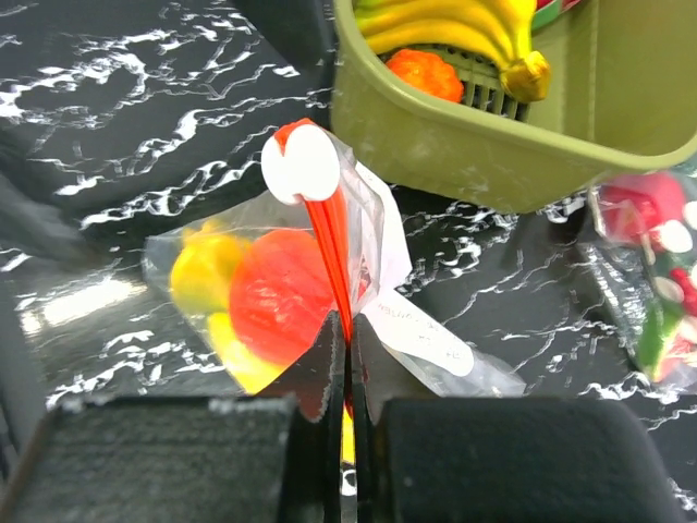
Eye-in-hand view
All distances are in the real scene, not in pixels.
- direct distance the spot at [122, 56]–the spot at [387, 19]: 248 mm
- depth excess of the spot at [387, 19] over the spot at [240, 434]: 323 mm
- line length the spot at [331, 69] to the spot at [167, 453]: 458 mm
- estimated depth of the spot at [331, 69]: 436 mm
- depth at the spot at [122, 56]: 395 mm
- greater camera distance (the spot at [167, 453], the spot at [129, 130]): The spot at [129, 130]
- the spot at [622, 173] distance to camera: 286 mm
